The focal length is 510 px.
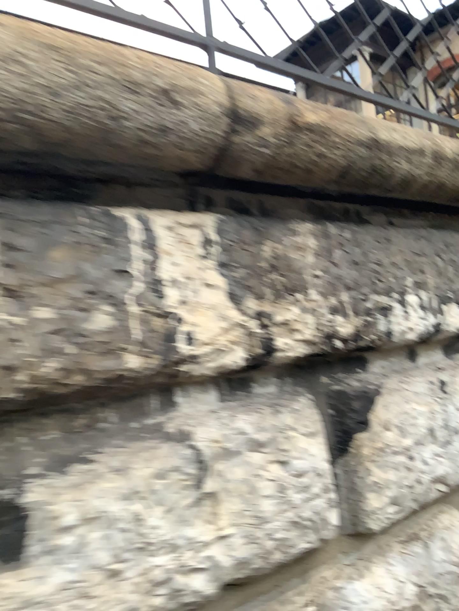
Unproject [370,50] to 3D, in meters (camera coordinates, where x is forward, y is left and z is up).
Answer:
(1.61, -0.45, 0.79)

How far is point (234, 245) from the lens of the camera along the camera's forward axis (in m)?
1.08

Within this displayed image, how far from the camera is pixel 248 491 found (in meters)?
1.01

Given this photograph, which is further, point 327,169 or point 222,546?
point 327,169

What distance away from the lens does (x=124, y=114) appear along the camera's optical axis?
0.83 metres

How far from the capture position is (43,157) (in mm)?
867

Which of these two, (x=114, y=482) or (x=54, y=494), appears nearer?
(x=54, y=494)

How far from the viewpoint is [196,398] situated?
1.06 metres

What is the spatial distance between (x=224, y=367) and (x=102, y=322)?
287mm

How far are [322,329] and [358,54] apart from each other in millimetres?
929

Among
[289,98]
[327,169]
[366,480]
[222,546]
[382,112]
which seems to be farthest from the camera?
[382,112]

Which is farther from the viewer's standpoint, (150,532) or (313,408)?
(313,408)

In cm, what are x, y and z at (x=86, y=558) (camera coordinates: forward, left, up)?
(79, 22, -40)

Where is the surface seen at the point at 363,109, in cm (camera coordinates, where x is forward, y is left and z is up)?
(149, -39, 55)

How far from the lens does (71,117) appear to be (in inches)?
30.8

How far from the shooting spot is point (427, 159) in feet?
4.43

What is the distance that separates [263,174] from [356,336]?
1.54ft

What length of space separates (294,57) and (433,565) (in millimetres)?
1381

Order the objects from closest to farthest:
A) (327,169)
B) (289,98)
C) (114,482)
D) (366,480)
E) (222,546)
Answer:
(114,482), (222,546), (289,98), (327,169), (366,480)

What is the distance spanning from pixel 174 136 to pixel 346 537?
104cm

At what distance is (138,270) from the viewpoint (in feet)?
3.07

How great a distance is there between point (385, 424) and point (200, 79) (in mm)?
934

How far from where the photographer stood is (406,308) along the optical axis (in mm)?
1422
